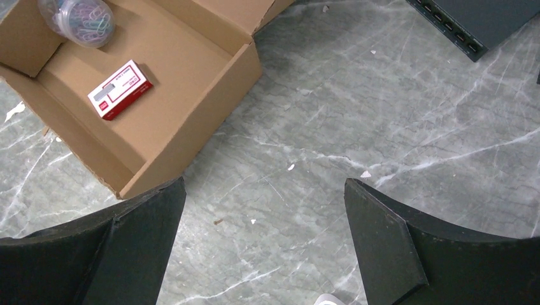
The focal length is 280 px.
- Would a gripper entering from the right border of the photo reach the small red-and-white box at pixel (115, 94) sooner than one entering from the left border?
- No
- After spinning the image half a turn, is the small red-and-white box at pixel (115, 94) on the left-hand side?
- No
